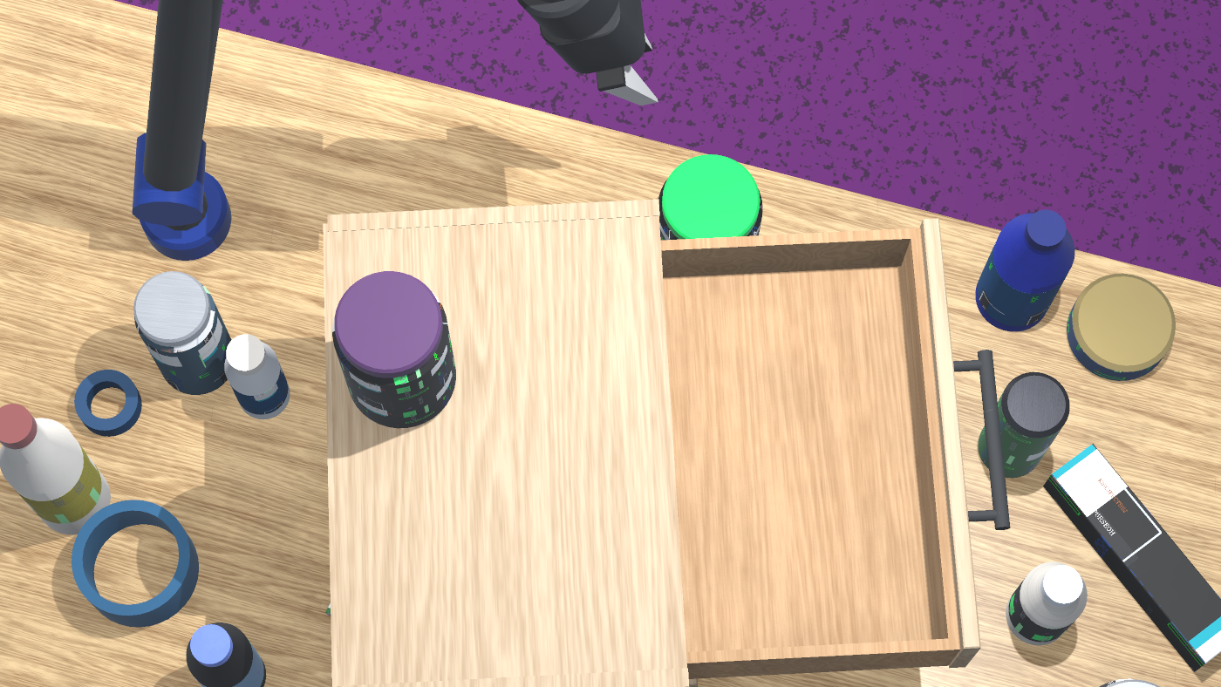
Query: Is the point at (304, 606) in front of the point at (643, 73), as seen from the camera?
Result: Yes
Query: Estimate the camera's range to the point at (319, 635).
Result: The point at (319, 635) sits about 2.0 metres away.
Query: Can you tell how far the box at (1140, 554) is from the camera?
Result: 2.0 metres from the camera.
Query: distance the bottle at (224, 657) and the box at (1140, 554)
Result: About 0.7 metres.
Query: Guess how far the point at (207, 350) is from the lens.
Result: Around 2.0 metres.
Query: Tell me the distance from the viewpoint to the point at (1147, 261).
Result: Estimated at 3.0 metres.
